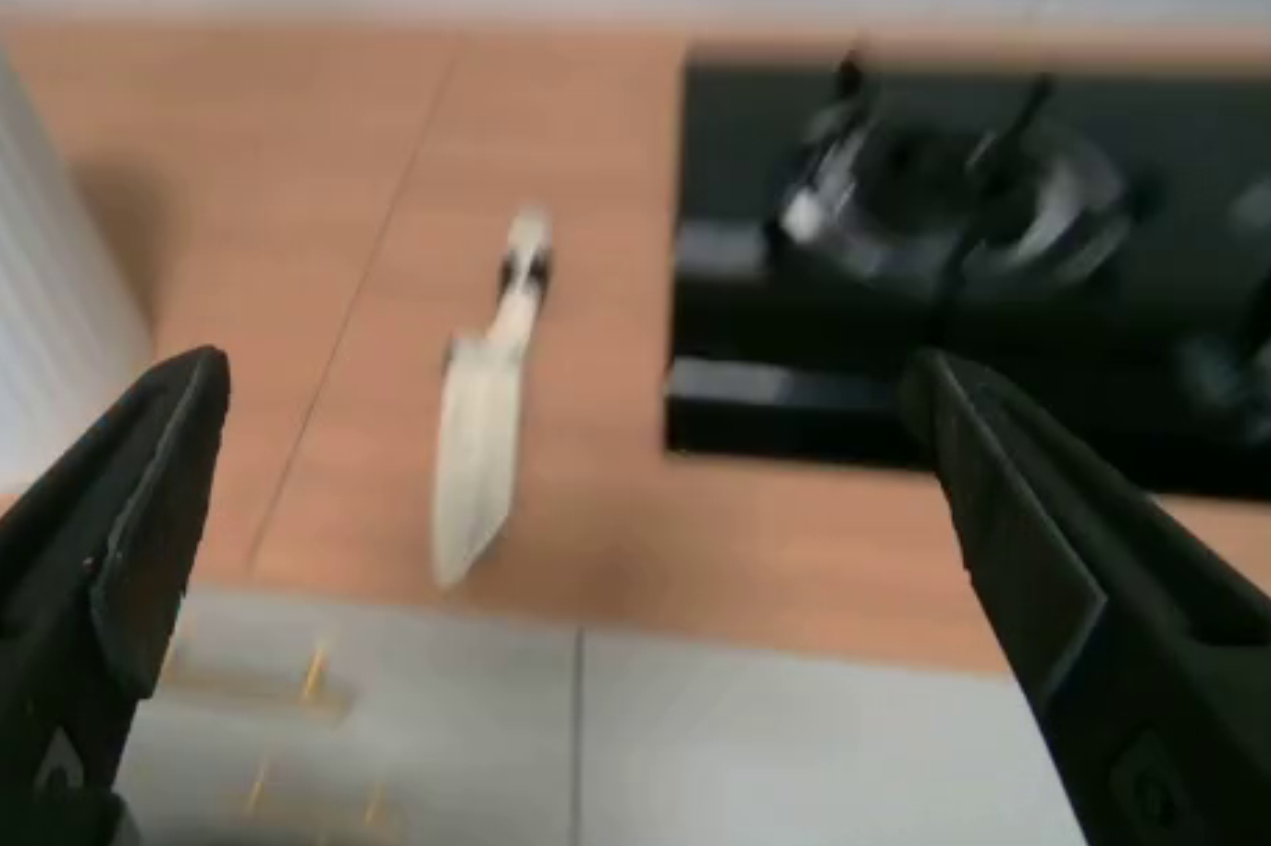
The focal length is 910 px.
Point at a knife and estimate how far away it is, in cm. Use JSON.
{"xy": [487, 356], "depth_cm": 52.5}
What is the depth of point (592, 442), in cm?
49.6
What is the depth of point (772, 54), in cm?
75.5
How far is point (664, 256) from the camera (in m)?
0.594
